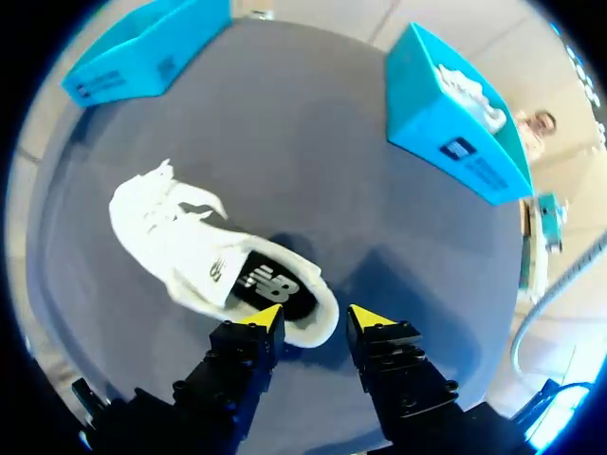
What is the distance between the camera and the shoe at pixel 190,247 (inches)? 5 in
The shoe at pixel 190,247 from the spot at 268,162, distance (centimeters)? 16 cm
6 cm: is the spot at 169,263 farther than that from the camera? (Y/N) Y
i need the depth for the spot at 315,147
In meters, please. 0.26 m
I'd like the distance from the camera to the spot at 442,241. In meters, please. 0.30 m
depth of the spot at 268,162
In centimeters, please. 24 cm
